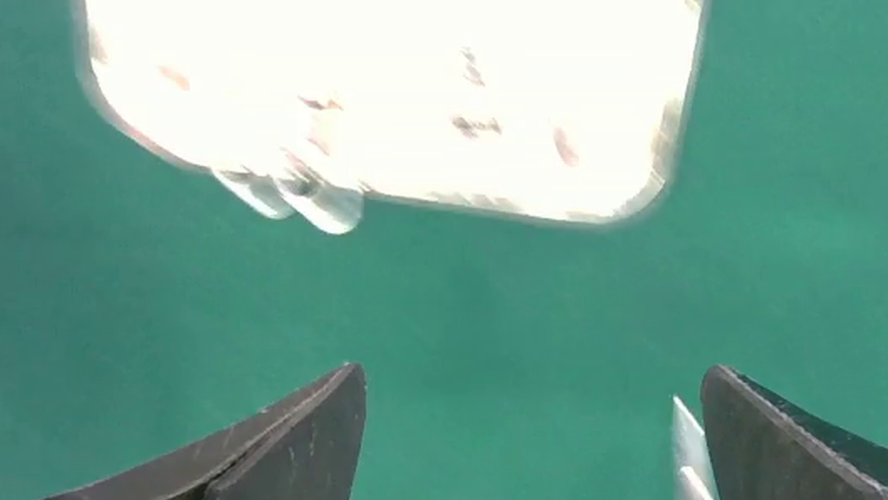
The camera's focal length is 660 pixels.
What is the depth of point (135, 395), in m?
0.34
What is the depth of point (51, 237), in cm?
32.1
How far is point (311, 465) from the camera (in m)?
0.12
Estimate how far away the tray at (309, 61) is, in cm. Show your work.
Actual size ≈ 27.2 cm
Endpoints: (83, 61), (692, 61)
Apparent size = 692 − 83 = 609 px
Depth = focal length × actual size / apparent size = 660 × 27.2 / 609 = 29.5 cm
